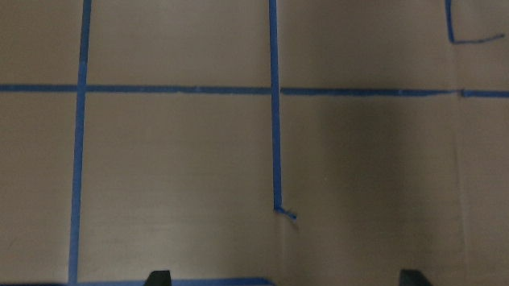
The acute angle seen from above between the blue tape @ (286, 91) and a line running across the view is 0 deg.
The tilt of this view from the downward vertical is 2 deg.
